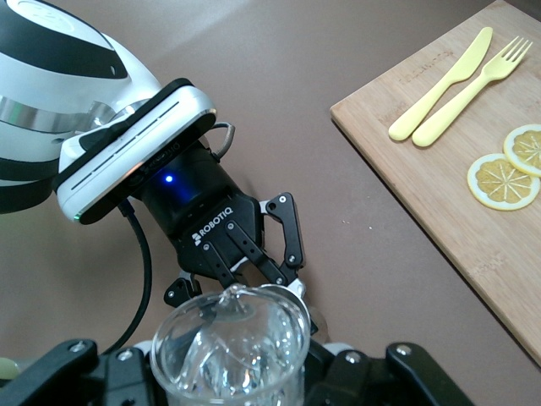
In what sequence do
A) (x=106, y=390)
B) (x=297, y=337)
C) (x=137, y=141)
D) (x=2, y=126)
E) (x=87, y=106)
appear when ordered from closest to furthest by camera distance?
(x=106, y=390) → (x=297, y=337) → (x=137, y=141) → (x=2, y=126) → (x=87, y=106)

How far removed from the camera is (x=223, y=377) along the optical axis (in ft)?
0.38

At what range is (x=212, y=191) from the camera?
262 mm

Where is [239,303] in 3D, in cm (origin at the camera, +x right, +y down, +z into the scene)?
(-1.4, 4.2, 13.8)

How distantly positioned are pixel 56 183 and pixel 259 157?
0.25 metres

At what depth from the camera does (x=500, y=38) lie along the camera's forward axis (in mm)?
364

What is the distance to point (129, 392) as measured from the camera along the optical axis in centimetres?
9.0

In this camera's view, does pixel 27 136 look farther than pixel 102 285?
No

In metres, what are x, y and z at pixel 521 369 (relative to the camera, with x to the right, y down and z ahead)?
(0.207, 0.137, 0.271)

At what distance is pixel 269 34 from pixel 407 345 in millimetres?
506

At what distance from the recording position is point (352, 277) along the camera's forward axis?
33.8 cm

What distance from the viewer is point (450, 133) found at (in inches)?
13.48

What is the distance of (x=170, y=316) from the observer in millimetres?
127

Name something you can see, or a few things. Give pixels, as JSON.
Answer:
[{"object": "clear glass beaker", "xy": [229, 347]}]

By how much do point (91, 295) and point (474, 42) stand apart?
55.8 centimetres

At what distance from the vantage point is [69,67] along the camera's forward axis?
0.801 ft

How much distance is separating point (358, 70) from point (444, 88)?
11.4 cm

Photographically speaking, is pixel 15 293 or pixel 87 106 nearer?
pixel 87 106
